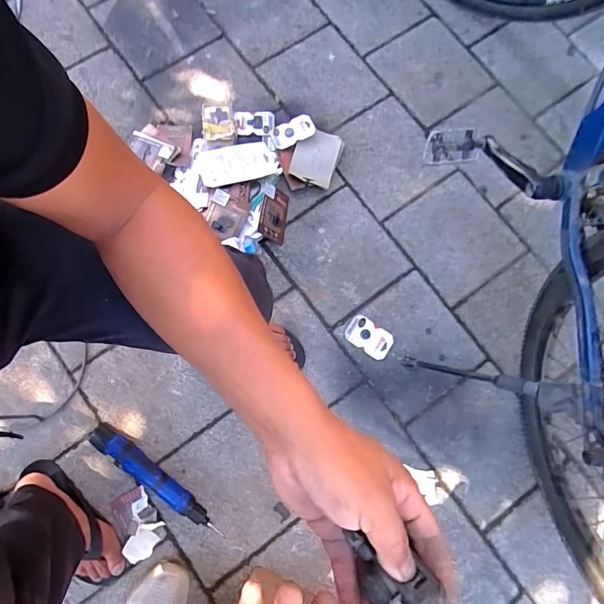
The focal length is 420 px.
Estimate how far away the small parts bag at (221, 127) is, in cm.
96.7
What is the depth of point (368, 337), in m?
0.909
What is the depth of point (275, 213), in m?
0.939
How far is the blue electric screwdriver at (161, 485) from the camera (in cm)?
81.7
